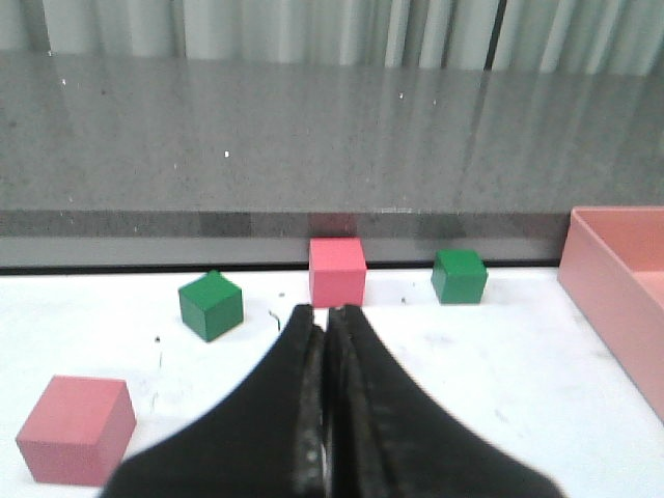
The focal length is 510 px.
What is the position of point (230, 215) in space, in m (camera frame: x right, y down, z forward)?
(-0.118, -0.012, 0.589)

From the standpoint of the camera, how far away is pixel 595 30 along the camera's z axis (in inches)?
46.50

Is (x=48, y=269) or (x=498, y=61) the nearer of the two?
(x=48, y=269)

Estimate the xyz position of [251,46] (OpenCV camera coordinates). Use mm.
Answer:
(-181, -400, 1138)

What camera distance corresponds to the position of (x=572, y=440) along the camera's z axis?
46.6cm

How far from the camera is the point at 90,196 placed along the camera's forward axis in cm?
59.0

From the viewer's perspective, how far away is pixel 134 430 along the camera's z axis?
44.7 centimetres

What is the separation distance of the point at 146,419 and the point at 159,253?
0.711 feet

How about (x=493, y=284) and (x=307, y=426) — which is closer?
(x=307, y=426)

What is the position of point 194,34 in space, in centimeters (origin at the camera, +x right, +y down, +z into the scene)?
(-29.7, -41.0, 110.0)

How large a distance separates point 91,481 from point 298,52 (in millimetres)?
948

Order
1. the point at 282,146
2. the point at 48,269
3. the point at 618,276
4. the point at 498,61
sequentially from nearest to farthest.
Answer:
the point at 618,276
the point at 48,269
the point at 282,146
the point at 498,61

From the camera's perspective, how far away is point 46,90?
0.866 m

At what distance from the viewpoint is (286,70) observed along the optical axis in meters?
1.066

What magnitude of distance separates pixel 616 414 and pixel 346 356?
0.506 metres

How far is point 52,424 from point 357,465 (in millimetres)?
398

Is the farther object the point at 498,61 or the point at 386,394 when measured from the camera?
the point at 498,61

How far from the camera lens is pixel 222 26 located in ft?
3.567

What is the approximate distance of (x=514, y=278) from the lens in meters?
0.659

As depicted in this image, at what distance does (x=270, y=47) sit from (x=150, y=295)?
2.365 feet

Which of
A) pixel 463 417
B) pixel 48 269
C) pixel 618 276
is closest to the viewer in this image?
pixel 463 417

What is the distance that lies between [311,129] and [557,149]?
38.2 cm

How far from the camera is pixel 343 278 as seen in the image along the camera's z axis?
1.850ft
